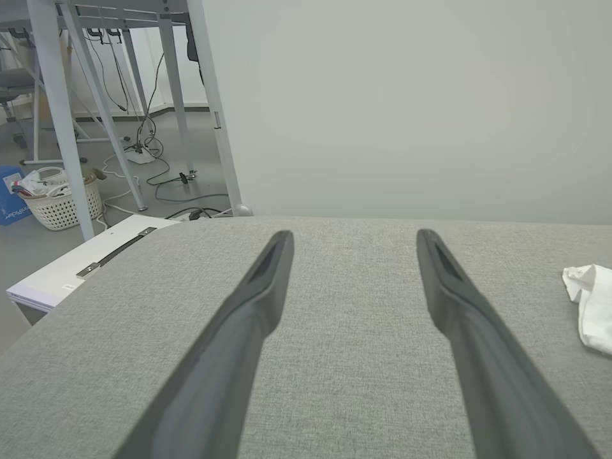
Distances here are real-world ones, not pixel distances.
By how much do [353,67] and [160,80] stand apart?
2.704 m

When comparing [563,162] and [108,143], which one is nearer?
[563,162]

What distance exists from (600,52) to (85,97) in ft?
10.488

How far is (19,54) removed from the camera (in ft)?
6.195

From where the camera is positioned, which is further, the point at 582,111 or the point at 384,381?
the point at 582,111

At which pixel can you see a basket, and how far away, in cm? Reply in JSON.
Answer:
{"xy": [60, 202], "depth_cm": 117.3}

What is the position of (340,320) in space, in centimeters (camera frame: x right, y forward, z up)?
(2.9, 26.2, -7.6)

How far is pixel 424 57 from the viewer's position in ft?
1.576

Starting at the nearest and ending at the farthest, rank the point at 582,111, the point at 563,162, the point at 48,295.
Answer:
the point at 582,111, the point at 563,162, the point at 48,295

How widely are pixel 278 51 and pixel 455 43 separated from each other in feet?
0.969

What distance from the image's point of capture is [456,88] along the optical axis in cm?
49.1

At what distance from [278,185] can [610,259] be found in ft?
1.860

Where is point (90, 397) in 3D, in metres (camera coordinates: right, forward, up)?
(-0.153, 0.236, -0.120)

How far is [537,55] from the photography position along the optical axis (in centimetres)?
43.4

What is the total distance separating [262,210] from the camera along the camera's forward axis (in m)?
0.736

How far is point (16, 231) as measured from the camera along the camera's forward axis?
1.254 m

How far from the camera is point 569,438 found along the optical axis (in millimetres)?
43

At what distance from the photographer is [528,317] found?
23.8cm
